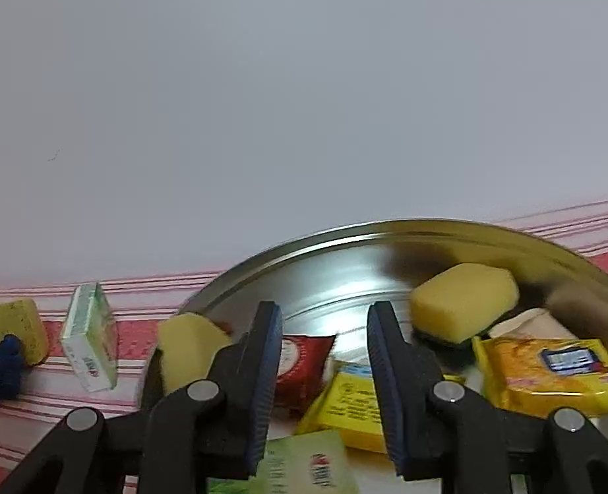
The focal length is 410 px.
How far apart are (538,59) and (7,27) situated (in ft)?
1.837

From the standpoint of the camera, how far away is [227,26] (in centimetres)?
31.5

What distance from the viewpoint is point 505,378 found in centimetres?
16.7

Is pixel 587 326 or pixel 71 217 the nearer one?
pixel 587 326

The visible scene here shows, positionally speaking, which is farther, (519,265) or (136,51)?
(136,51)

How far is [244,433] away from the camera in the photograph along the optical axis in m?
0.076

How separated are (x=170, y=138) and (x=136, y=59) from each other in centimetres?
8.3

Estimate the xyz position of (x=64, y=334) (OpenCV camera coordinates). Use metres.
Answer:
(-0.166, 0.065, 0.244)

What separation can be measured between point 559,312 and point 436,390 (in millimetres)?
203

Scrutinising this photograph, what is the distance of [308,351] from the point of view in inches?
9.35

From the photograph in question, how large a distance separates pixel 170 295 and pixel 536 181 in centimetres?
40.5

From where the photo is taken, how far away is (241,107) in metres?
0.351

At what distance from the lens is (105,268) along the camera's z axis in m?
0.423

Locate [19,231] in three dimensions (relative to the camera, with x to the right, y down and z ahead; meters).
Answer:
(-0.341, -0.009, 0.401)

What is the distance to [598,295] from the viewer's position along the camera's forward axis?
0.199 meters

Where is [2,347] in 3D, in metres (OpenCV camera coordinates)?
(-0.241, 0.088, 0.254)

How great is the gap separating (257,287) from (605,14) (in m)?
0.469

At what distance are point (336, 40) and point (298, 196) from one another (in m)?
0.152

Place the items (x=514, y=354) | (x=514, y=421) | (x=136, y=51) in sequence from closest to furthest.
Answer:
(x=514, y=421) → (x=514, y=354) → (x=136, y=51)

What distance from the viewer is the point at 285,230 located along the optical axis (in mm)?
410

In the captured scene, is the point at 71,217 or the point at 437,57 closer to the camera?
the point at 437,57

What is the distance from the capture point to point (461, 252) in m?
0.286

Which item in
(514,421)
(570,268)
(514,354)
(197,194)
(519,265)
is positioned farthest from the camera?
(197,194)
